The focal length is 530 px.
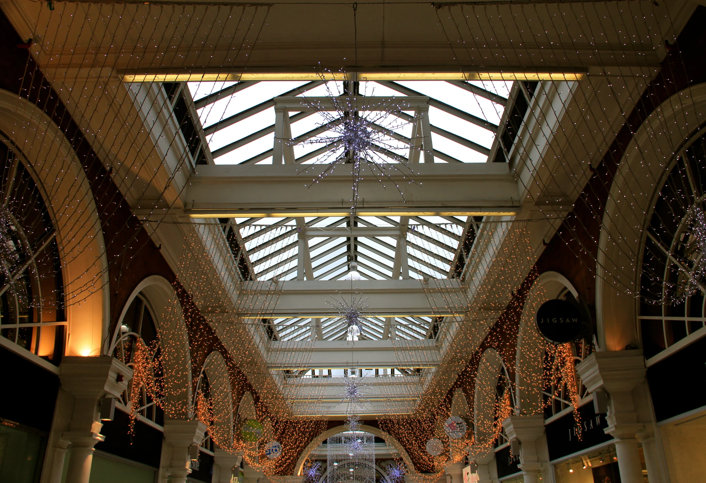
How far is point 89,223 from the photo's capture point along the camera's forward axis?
5953 mm

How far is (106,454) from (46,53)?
5.55m

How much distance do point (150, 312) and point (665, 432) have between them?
7616 mm

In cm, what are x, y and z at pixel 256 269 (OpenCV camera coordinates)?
(-196, 56, 1070)

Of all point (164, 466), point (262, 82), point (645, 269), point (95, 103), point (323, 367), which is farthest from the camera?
point (323, 367)

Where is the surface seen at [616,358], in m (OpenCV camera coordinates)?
(3.04, 1.35, 6.09)

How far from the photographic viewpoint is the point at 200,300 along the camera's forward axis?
9.56m

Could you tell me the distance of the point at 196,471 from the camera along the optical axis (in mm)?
11680

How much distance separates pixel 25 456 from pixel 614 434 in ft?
21.1

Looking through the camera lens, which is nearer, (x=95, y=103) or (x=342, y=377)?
(x=95, y=103)

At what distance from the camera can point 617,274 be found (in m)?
6.23

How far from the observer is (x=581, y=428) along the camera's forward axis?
8.09 meters

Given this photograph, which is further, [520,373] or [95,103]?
[520,373]

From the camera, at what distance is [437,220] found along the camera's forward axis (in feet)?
30.7

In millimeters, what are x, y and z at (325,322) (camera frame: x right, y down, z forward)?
(-847, 2491, 16188)

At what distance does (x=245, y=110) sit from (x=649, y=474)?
22.3ft

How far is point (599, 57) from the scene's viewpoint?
4543 millimetres

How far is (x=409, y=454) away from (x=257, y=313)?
13.8m

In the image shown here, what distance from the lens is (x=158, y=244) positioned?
26.1ft

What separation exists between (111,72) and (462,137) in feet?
16.7

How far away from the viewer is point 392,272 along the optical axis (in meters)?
13.2

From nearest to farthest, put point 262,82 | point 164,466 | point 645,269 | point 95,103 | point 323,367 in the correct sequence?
point 95,103, point 645,269, point 262,82, point 164,466, point 323,367

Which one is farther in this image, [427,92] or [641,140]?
[427,92]
